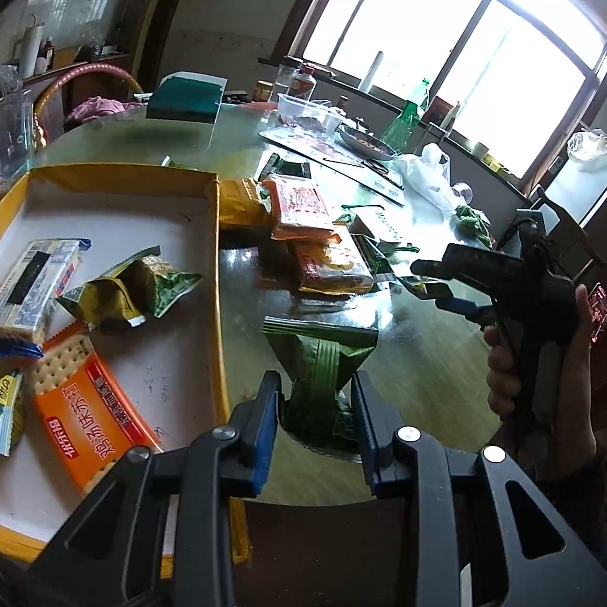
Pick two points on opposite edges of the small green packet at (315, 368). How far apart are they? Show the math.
Physical size ≈ 5.2 cm
Edges: (307, 446), (321, 323)
Size in pixels = √((321 - 307)² + (446 - 323)²) = 124 px
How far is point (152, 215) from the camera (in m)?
0.238
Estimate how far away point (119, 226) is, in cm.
21.4
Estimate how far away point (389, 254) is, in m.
0.386
